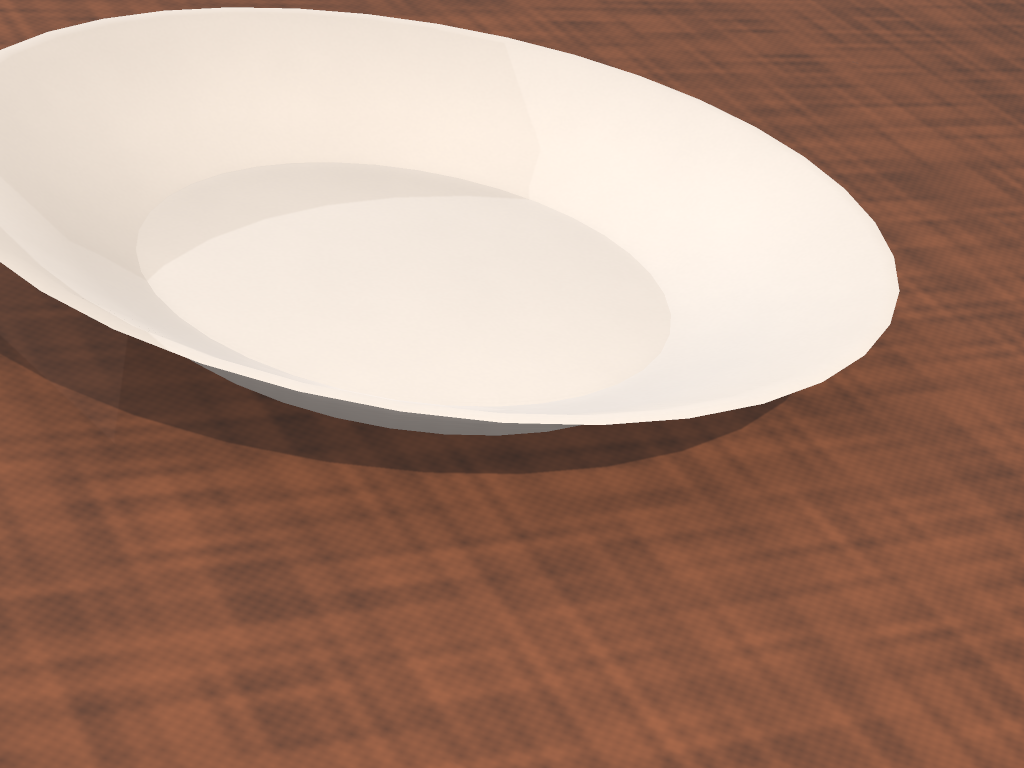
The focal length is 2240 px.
Question: What is the distance between the camera and the plate at pixel <426, 221>?
a) 0.210 metres b) 0.098 metres c) 0.046 metres d) 0.450 metres
Answer: d

Question: Of the two, the surface at <999, 626> and the surface at <212, 0>, which is closest to the camera?
a) the surface at <212, 0> b) the surface at <999, 626>
Answer: b

Question: Between the surface at <212, 0> and the surface at <822, 706>, what's the distance?
a) 0.577 metres b) 0.294 metres c) 1.133 metres d) 2.226 metres
Answer: b

Question: What distance is the surface at <250, 334> from the camera at?
a) 0.769 metres b) 0.393 metres
Answer: b

Question: Next: depth of the surface at <435, 240> minus depth of the surface at <822, 706>.
a) 0.435 metres b) 0.856 metres c) 0.221 metres d) 0.113 metres
Answer: d

Question: How far away from the viewer does the surface at <618, 199> sit?
a) 0.467 metres b) 0.289 metres c) 0.110 metres d) 0.178 metres
Answer: a

Question: How far from the camera would you say the surface at <951, 696> is?
a) 0.114 metres b) 0.164 metres c) 0.235 metres d) 0.338 metres
Answer: d

